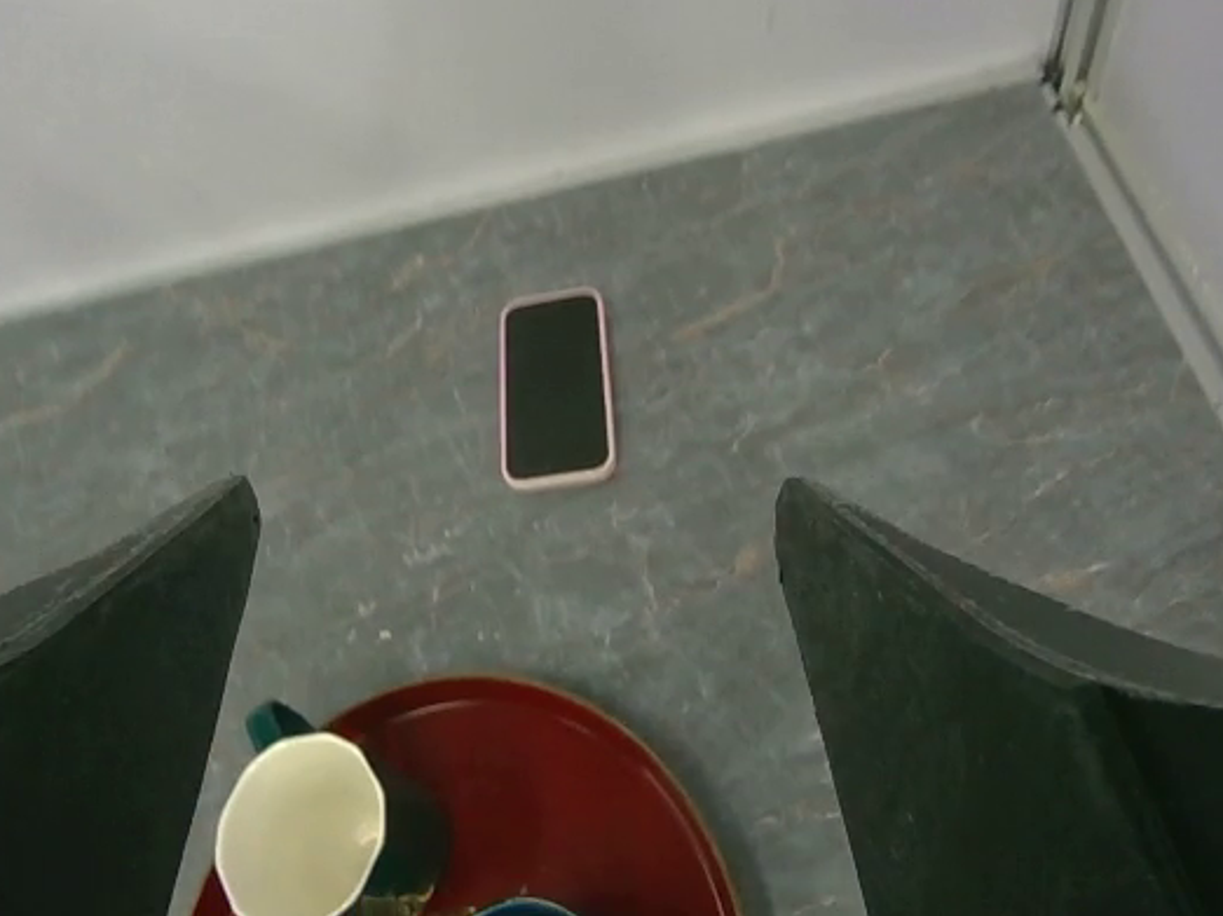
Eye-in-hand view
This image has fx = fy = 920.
How far from the camera would you say the phone at 554,333 is? I need it in inches.
About 26.0 inches.
How wide is the phone at 554,333 from the gripper's point of view? I need it in inches.
3.1 inches wide.
If I'm looking through this camera, how far away is the teal handle at 272,720? I need it in inches.
Around 18.2 inches.
